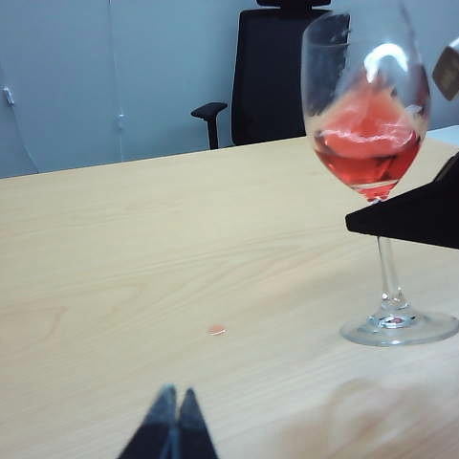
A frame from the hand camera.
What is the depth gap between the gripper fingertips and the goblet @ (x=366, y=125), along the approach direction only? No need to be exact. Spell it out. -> nineteen centimetres
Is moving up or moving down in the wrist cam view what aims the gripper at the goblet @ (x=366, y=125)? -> up
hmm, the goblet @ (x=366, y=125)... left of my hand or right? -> right
